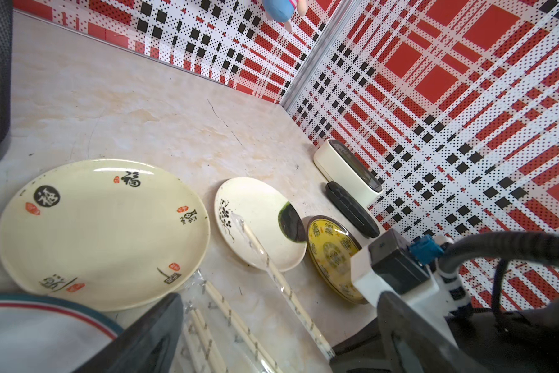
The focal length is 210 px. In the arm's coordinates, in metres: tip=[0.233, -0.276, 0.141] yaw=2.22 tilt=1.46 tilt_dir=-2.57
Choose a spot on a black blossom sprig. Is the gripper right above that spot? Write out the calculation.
Black blossom sprig: at (225, 213)
Going straight down, the gripper lands: below the picture
Offset right in the picture ≈ -0.008 m
Offset up in the picture ≈ 0.161 m
Picture right, in the arm's axes = (cos(yaw), sin(yaw)) = (cos(2.22), sin(2.22)) = (-0.605, 0.797)
Picture up, in the arm's axes = (-sin(yaw), cos(yaw)) = (-0.797, -0.605)
Move = offset right × picture right + offset up × picture up = -0.008 × (-0.605, 0.797) + 0.161 × (-0.797, -0.605) = (-0.123, -0.104) m
Goal = tip + move = (0.233, -0.276) + (-0.123, -0.104) = (0.110, -0.380) m
Distance to move = √((-0.123)² + (-0.104)²) = 0.161 m
Lined up (within 0.02 m)? 0.161 ≥ 0.02, so no
